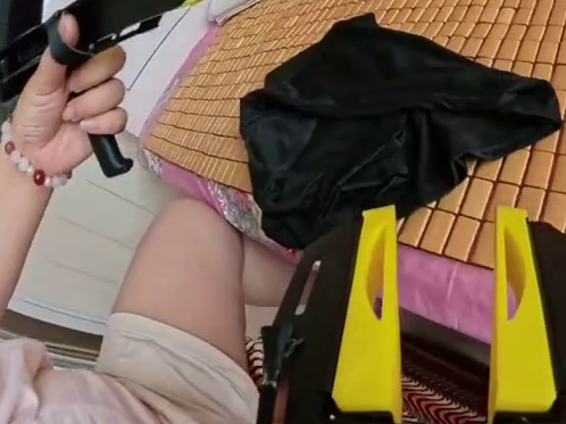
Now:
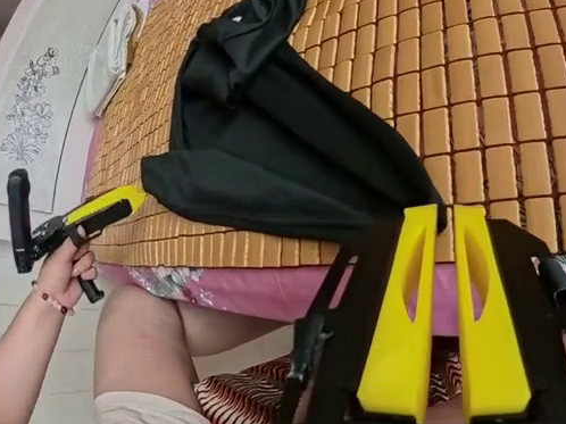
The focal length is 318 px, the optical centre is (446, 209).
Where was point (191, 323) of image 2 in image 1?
[252, 265]
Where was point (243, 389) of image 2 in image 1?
hidden
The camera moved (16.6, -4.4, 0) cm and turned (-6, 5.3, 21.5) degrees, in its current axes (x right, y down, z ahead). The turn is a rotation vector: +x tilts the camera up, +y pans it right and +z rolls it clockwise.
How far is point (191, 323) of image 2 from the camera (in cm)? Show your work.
In image 1: (252, 265)
Lens distortion: too large to triangulate
Depth ≈ 47.7 cm
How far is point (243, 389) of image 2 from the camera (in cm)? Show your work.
In image 1: hidden, so can't triangulate
Depth ≈ 36.3 cm
